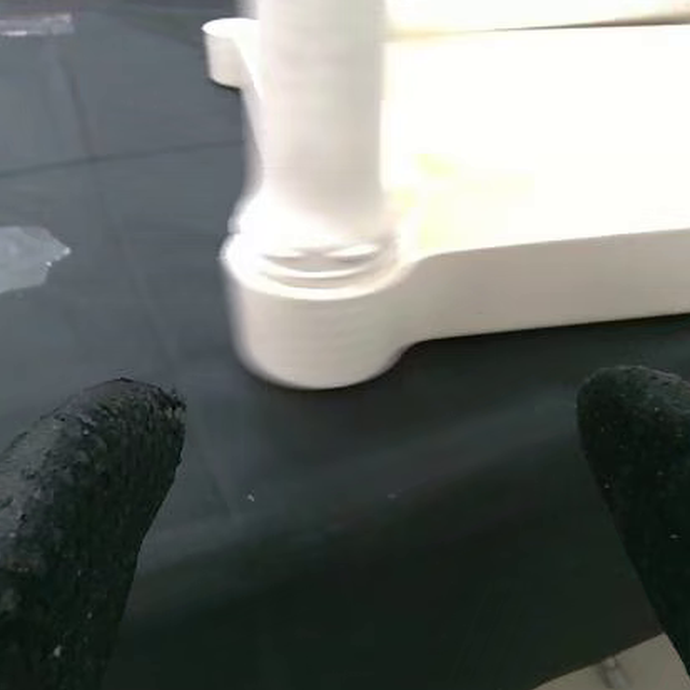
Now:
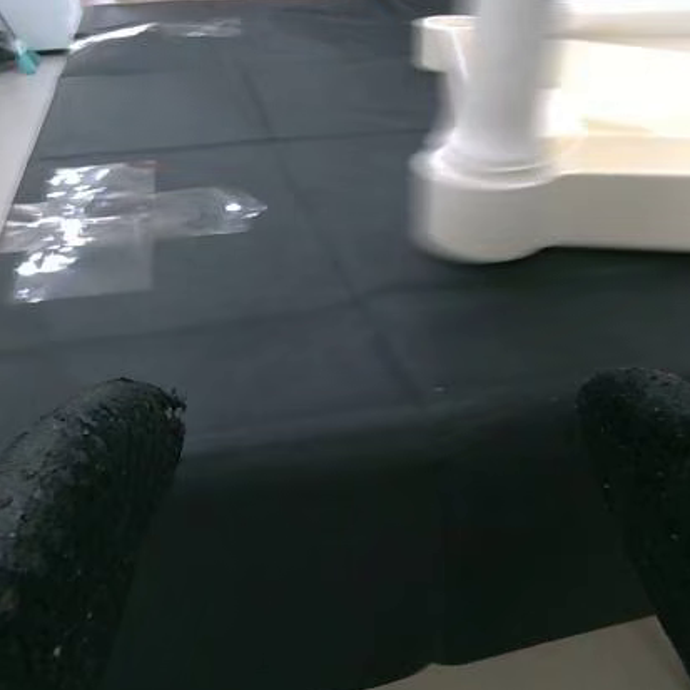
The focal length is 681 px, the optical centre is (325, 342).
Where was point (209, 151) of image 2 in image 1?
[13, 179]
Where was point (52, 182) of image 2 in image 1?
out of view
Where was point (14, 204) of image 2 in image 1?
out of view
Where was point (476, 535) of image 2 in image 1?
[313, 664]
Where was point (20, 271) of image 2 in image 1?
out of view
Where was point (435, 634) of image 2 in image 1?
out of view
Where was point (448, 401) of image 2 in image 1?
[260, 513]
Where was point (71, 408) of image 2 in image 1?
on the gripper
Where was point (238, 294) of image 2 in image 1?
[13, 378]
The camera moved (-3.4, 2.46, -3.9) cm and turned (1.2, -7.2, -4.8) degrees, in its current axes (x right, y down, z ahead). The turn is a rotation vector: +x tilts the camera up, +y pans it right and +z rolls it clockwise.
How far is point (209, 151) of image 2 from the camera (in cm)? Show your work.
Match in image 1: (13, 179)
Lens distortion: small
Without the rotation = (13, 179) rotated by (-1.2, 7.2, 4.8) degrees = (126, 180)
Disparity in x = 126 - 209 = -83 px
Pixels from centre = 126 - 325 = -199 px
Depth = (focal length * move right - pixels from centre * move ahead) / disparity = (681 * (-3.4) - (-199) * (-3.9)) / (-83) = (-2315.4 - 776.1) / (-83) = -3091.5 / (-83) = 37.2 cm
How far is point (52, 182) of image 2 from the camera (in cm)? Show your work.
Match in image 1: out of view, so can't triangulate
Estimated depth: about 32.9 cm
